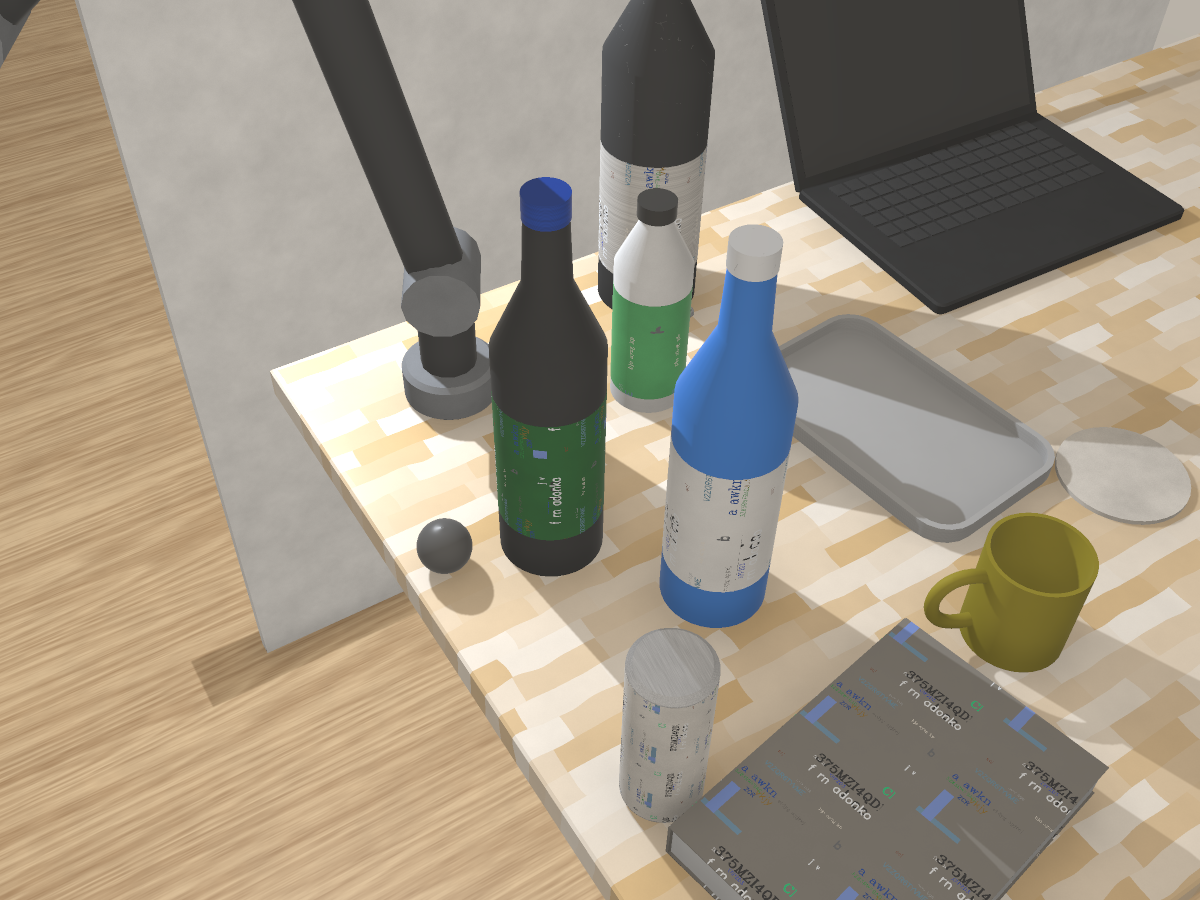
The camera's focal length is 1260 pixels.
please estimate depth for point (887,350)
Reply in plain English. It's roughly 108.6cm from the lens.
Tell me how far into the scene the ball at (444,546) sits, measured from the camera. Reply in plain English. 88.1cm from the camera.
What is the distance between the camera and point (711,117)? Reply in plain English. 165.0cm or so.
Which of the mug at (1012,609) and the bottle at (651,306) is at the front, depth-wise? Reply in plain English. The mug is closer to the camera.
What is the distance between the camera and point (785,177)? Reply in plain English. Looks like 180.5cm.
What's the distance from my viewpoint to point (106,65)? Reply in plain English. Around 118.0cm.
